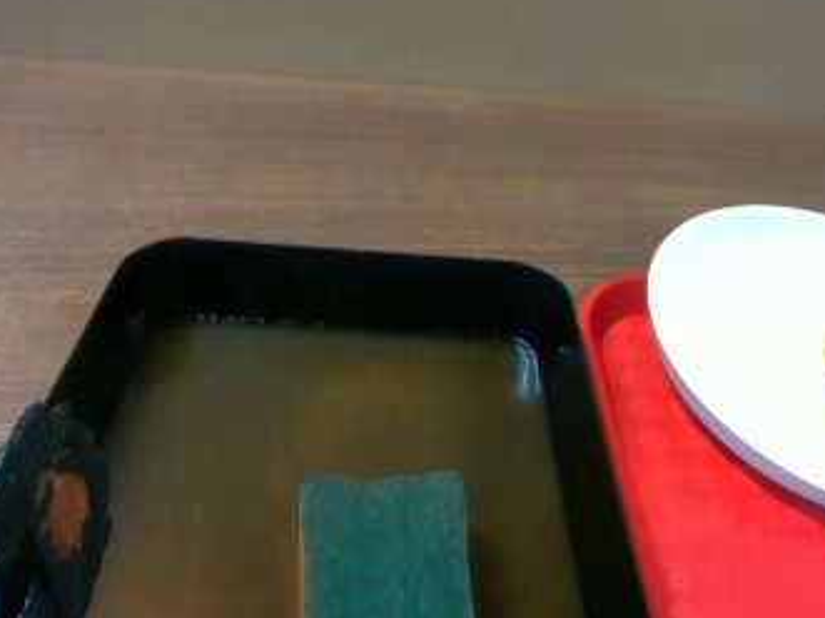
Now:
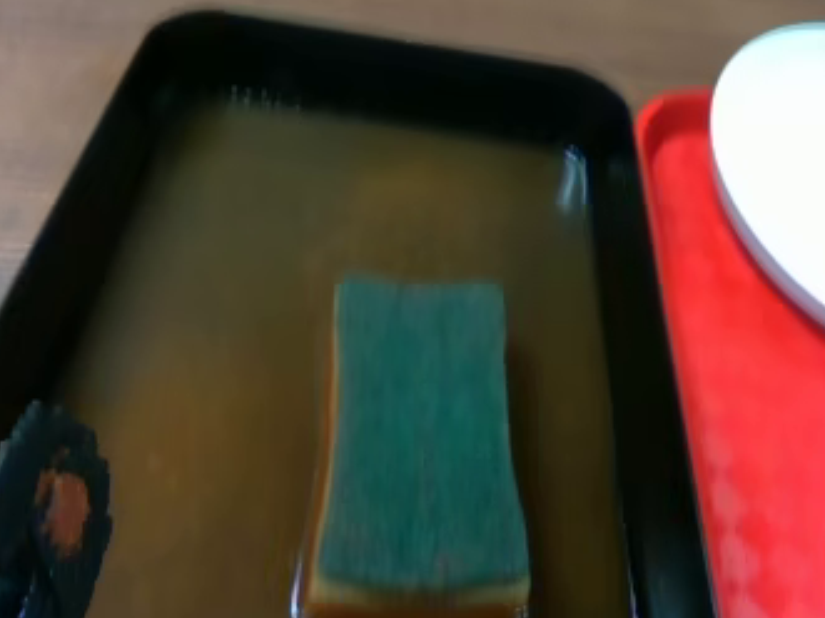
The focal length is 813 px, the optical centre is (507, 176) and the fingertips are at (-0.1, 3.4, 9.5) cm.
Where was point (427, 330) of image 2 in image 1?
[390, 521]
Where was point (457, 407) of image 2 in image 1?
[422, 598]
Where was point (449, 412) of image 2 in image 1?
[415, 604]
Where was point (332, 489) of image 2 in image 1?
out of view
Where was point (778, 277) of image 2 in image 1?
[730, 441]
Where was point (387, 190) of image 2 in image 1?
[349, 395]
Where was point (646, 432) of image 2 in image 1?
[612, 608]
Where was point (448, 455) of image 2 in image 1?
out of view
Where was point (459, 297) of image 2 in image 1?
[420, 485]
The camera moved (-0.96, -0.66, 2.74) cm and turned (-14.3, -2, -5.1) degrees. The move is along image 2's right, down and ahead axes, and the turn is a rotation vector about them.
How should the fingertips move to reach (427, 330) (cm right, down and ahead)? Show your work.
In image 1: (390, 521)
Lens distortion: small, but the parallax is too slight for a reliable depth
Depth by eye ~ 24.0 cm
Right of the camera = (x - centre x) * depth / focal length = (427 - 507) * 24.0 / 813 = -2.4 cm
Down from the camera = (y - centre y) * depth / focal length = (330 - 176) * 24.0 / 813 = 4.5 cm
Offset = (right, down, depth) - fingertips = (-2.4, 4.5, 24.0) - (-0.1, 3.4, 9.5) = (-2.3, 1.1, 14.5) cm
Would closing now pinch that exact spot? no
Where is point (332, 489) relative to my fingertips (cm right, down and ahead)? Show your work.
In image 1: out of view, so can't triangulate
Depth by eye ~ 20.1 cm
Right of the camera = (x - centre x) * depth / focal length = (332 - 507) * 20.1 / 813 = -4.3 cm
Down from the camera = (y - centre y) * depth / focal length = (489 - 176) * 20.1 / 813 = 7.7 cm
Offset = (right, down, depth) - fingertips = (-4.3, 7.7, 20.1) - (-0.1, 3.4, 9.5) = (-4.2, 4.3, 10.6) cm
Would closing now pinch that exact spot? no
